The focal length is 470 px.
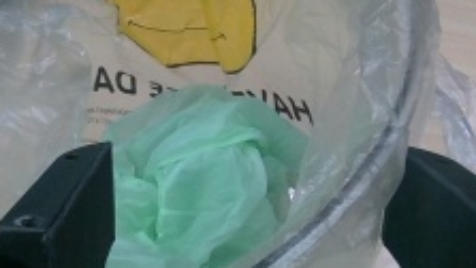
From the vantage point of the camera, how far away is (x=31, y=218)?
0.07 m

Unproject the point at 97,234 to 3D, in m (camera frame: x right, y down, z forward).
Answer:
(-0.027, 0.019, 0.087)

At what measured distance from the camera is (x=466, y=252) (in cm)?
7.7

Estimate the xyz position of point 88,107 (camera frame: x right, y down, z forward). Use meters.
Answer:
(-0.074, -0.013, 0.224)

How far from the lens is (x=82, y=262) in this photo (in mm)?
78

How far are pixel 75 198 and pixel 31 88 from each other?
164mm

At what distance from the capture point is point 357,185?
89 mm

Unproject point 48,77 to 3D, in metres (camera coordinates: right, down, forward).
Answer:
(-0.093, -0.028, 0.220)

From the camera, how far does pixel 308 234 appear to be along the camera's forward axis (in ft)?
0.28

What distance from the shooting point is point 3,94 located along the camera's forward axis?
21.5 centimetres

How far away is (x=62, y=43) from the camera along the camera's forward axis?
0.22 metres

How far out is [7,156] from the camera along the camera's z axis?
0.698ft

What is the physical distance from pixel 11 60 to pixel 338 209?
0.612 ft

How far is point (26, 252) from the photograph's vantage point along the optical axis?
65 mm
